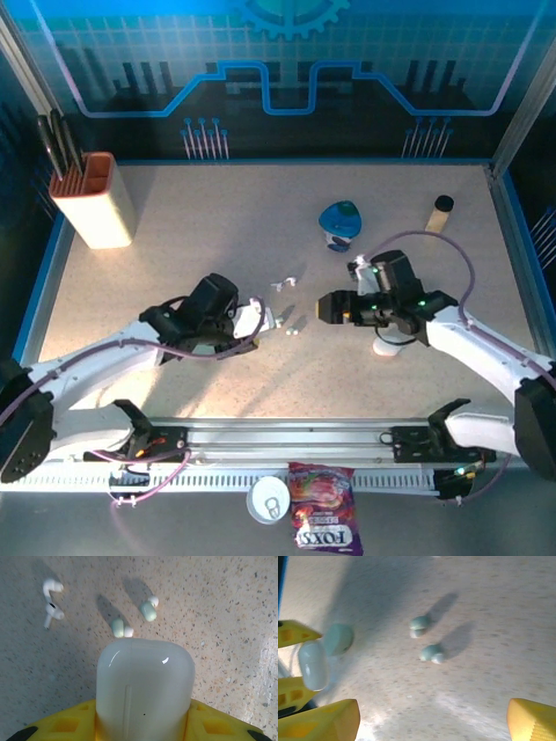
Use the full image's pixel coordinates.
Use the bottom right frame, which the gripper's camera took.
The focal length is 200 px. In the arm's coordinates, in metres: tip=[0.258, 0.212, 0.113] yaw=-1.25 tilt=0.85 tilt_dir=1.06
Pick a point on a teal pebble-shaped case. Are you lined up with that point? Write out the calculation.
Teal pebble-shaped case: at (339, 639)
Going straight down, the gripper lands at: (504, 685)
Offset right in the image ≈ -0.235 m
Offset up in the image ≈ 0.056 m
Image right, in the arm's axes = (cos(yaw), sin(yaw)) = (cos(-1.25), sin(-1.25)) = (0.315, -0.949)
Image up, in the arm's axes = (-sin(yaw), cos(yaw)) = (0.949, 0.315)
Move = offset right × image right + offset up × image up = -0.235 × (0.315, -0.949) + 0.056 × (0.949, 0.315) = (-0.021, 0.241) m
Goal = tip + move = (0.258, 0.212) + (-0.021, 0.241) = (0.237, 0.453) m
Distance to move = √((-0.021)² + 0.241²) = 0.242 m
Lined up (within 0.02 m)? 0.242 ≥ 0.02, so no
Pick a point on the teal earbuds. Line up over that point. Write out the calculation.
Teal earbuds: at (419, 624)
Going straight down, the gripper lands at: (504, 685)
Offset right in the image ≈ -0.086 m
Offset up in the image ≈ 0.061 m
Image right, in the arm's axes = (cos(yaw), sin(yaw)) = (cos(-1.25), sin(-1.25)) = (0.315, -0.949)
Image up, in the arm's axes = (-sin(yaw), cos(yaw)) = (0.949, 0.315)
Move = offset right × image right + offset up × image up = -0.086 × (0.315, -0.949) + 0.061 × (0.949, 0.315) = (0.031, 0.101) m
Goal = tip + move = (0.258, 0.212) + (0.031, 0.101) = (0.289, 0.313) m
Distance to move = √(0.031² + 0.101²) = 0.106 m
Lined up before moving (within 0.02 m)? 0.106 ≥ 0.02, so no
